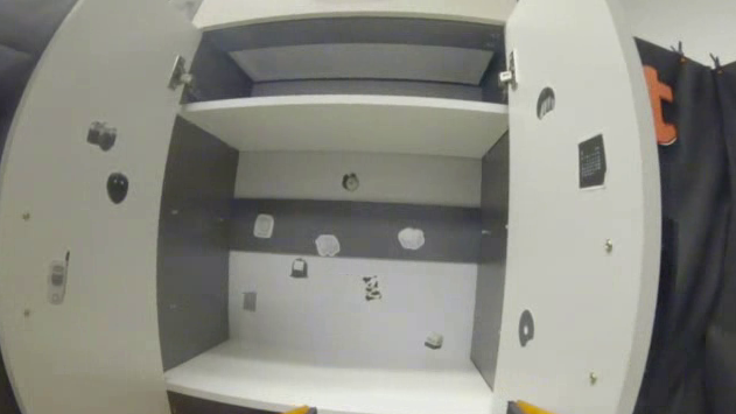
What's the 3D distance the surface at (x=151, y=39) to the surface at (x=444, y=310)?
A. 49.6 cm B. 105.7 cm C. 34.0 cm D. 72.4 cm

D

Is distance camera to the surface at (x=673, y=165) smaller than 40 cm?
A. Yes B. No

B

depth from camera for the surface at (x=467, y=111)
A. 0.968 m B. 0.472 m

B

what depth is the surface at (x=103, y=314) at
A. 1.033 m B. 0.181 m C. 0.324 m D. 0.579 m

C

